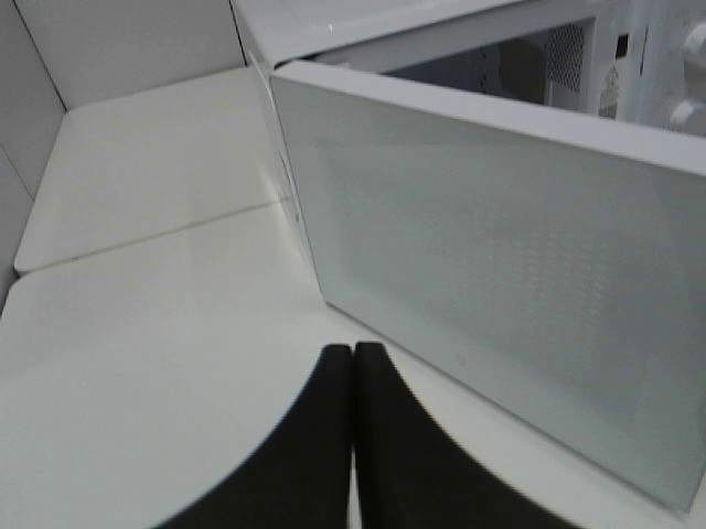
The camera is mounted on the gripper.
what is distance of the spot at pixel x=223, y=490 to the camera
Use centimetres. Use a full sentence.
The distance from the camera to the spot at pixel x=223, y=490 is 6.6 centimetres.
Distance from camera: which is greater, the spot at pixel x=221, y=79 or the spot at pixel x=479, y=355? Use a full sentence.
As for the spot at pixel x=221, y=79 and the spot at pixel x=479, y=355, the farther away is the spot at pixel x=221, y=79.
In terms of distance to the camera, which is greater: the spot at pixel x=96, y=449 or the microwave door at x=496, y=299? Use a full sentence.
Between the microwave door at x=496, y=299 and the spot at pixel x=96, y=449, the one that lies farther from the camera is the spot at pixel x=96, y=449.
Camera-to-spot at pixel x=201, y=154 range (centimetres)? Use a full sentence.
Looking through the camera, the spot at pixel x=201, y=154 is about 88.3 centimetres away.
